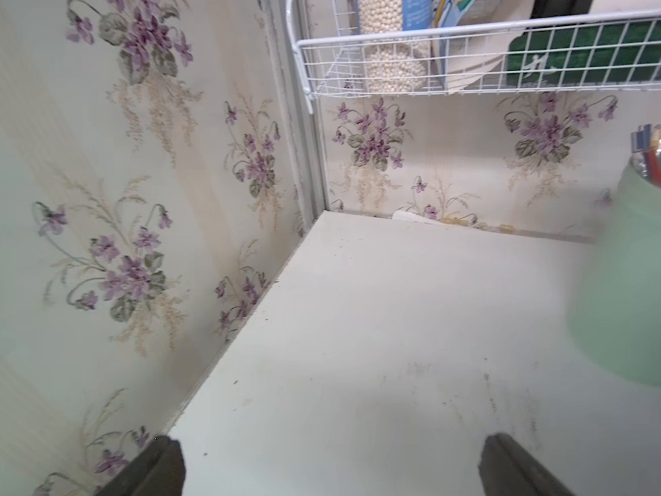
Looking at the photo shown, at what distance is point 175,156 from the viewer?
1.127 feet

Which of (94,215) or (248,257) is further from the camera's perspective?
(248,257)

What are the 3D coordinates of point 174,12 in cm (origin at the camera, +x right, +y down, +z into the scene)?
(-14.6, -20.7, 32.7)

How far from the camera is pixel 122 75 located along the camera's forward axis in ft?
0.956

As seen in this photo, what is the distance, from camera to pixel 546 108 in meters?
0.406

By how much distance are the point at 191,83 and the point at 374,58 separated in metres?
0.194

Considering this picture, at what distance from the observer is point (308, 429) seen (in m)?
0.290

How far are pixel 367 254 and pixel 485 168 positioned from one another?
195 millimetres

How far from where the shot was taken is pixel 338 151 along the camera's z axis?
1.783ft

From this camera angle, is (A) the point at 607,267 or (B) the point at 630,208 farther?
(A) the point at 607,267

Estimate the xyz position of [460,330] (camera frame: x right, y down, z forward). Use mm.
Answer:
(134, 80, 347)

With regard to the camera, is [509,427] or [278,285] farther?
[278,285]

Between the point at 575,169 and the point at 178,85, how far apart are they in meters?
0.467

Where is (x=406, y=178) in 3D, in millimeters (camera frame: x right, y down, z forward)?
(116, -98, 518)

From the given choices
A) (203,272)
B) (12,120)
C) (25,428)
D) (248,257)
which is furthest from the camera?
(248,257)

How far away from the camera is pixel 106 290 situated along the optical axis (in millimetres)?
298

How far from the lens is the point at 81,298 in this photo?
0.281 meters

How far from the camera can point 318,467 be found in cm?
26.5

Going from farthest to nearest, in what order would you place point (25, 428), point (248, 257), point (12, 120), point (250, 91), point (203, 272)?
point (248, 257) > point (250, 91) > point (203, 272) > point (25, 428) > point (12, 120)

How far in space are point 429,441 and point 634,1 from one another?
0.997 ft

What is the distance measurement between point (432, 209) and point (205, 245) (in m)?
0.334

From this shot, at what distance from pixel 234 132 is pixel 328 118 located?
6.48 inches

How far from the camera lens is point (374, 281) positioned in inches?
16.42
